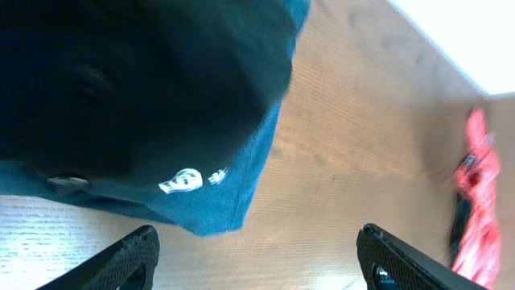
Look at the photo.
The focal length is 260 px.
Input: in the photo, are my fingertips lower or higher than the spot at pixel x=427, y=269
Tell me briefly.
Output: The fingertips are higher in the photo.
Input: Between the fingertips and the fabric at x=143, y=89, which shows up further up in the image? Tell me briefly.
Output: In the image, the fabric at x=143, y=89 appears further up.
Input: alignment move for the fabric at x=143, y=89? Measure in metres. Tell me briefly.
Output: 0.06m left and 0.04m up in the gripper's own frame.
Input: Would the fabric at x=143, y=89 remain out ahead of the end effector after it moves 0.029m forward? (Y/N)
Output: Y
